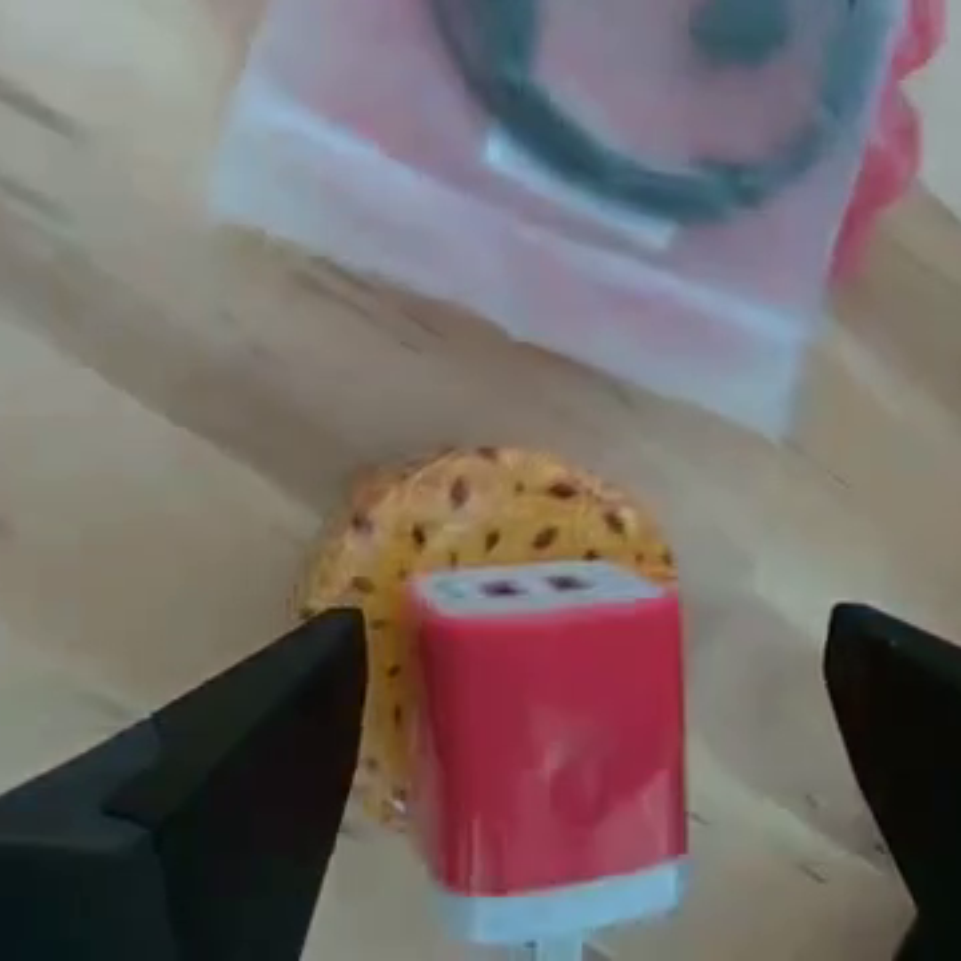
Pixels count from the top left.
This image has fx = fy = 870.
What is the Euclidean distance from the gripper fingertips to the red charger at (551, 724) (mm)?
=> Approx. 16 millimetres
